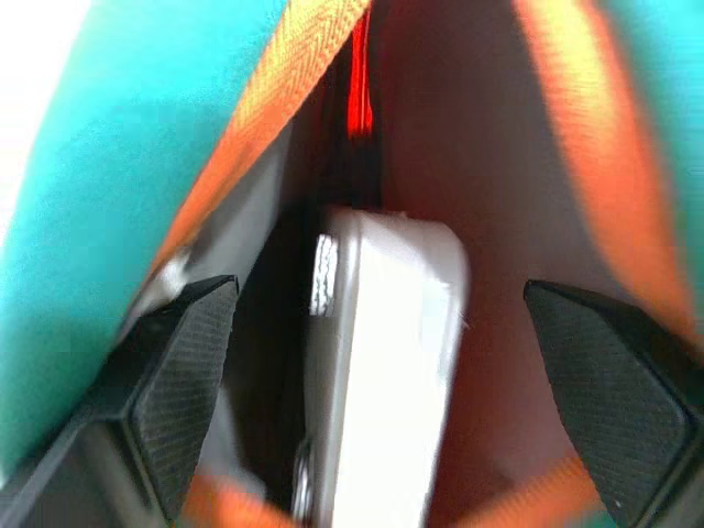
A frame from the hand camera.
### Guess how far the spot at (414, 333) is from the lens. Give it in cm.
about 9.0 centimetres

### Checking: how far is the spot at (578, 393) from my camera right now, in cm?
about 8.1 centimetres

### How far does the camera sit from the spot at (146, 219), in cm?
about 6.4 centimetres

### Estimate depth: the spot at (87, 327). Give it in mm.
about 61 millimetres

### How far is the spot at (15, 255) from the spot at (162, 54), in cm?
about 3.3 centimetres

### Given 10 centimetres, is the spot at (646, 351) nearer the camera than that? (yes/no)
yes

